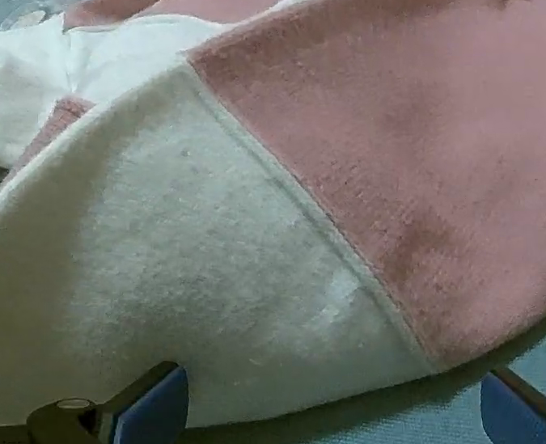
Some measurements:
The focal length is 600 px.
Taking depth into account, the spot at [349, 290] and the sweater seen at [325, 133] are 1.8 inches apart.
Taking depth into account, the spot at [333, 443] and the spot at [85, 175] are 4.2 inches apart.
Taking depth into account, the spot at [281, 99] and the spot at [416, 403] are 3.9 inches apart.
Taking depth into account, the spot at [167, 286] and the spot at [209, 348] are 0.8 inches apart.
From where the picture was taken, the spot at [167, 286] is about 6.0 inches away.
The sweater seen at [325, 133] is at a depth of 6.8 inches.
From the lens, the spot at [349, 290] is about 6.3 inches away.
